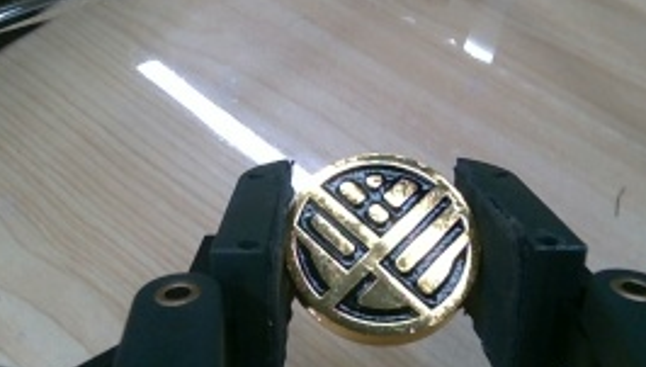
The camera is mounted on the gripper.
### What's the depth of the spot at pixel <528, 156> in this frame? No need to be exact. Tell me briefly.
17 centimeters from the camera.

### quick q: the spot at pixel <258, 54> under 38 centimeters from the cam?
Yes.

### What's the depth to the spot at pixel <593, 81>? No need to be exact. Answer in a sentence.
Its depth is about 18 centimeters.

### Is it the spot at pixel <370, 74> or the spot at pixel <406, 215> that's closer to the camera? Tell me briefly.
Going with the spot at pixel <406, 215>.

